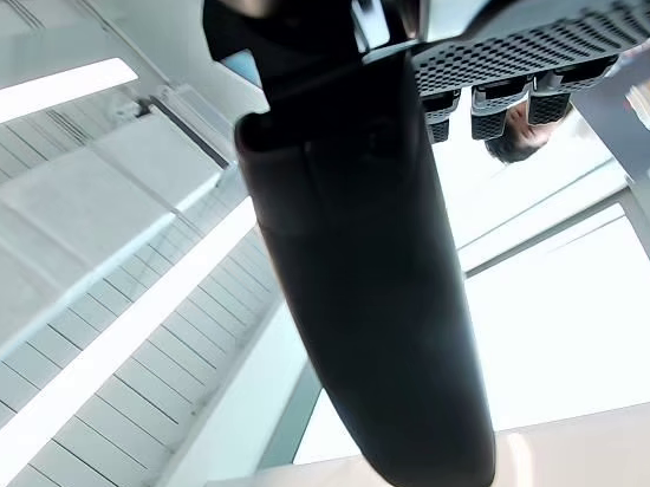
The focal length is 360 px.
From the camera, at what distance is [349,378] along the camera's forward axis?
61 mm

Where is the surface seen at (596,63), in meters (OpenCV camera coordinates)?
(0.078, -0.052, 0.102)

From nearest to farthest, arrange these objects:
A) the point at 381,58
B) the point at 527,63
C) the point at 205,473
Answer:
the point at 381,58 < the point at 527,63 < the point at 205,473

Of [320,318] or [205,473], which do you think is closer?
[320,318]

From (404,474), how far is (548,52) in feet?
0.283

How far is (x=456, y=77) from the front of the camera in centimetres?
8.7

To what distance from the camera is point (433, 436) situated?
2.55 inches

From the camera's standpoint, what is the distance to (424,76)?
0.088 metres

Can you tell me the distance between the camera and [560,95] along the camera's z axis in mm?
135

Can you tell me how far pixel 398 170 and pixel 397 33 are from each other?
2.2 cm

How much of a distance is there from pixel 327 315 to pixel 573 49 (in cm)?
6.7

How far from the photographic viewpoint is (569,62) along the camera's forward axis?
0.238 feet

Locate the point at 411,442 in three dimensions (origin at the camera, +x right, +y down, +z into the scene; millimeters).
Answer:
(16, 38, 66)

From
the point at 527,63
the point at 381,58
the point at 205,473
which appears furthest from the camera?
the point at 205,473

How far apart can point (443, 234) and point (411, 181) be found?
0.010 m

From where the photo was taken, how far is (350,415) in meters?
0.065

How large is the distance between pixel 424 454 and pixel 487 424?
0.013 meters

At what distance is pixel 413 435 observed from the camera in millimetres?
65

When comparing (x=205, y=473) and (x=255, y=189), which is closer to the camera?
(x=255, y=189)

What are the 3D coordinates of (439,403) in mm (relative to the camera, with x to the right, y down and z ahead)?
(20, 28, 61)

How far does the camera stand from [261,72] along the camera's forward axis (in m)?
0.048

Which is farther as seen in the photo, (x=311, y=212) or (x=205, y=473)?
(x=205, y=473)

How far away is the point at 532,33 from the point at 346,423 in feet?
0.245
